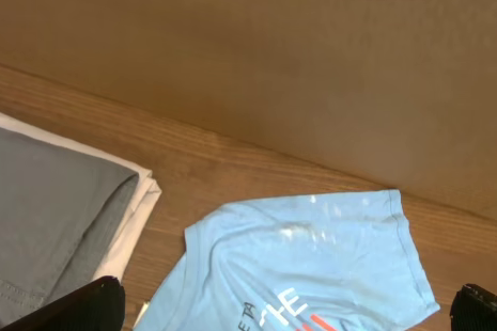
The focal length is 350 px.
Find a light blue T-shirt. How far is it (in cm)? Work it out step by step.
Pixel: (295, 288)
Opposite edges: (167, 277), (425, 277)
Apparent size = 425 - 167 = 258 px
Real size ≈ 35.5 cm
Depth = focal length * real size / apparent size = 350 * 35.5 / 258 = 48.2 cm
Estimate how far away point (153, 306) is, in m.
0.393
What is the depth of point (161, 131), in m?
0.499
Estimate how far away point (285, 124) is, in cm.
46.2
